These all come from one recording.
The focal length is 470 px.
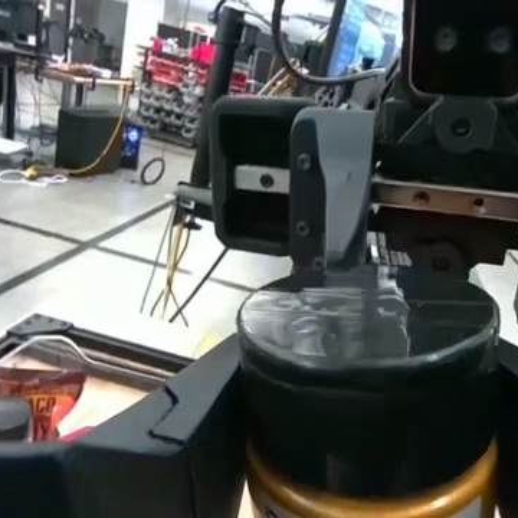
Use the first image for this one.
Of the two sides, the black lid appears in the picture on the left.
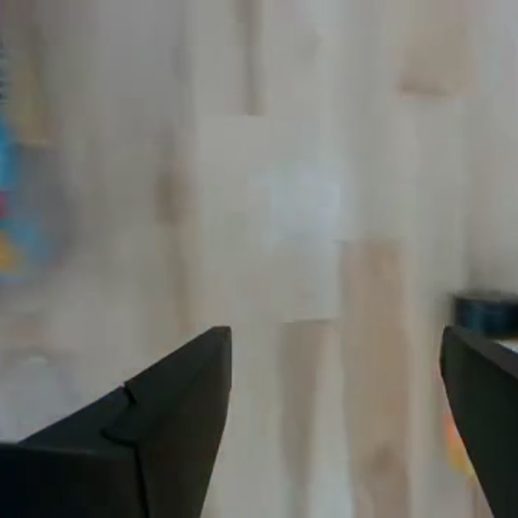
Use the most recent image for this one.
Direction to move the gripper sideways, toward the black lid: right.
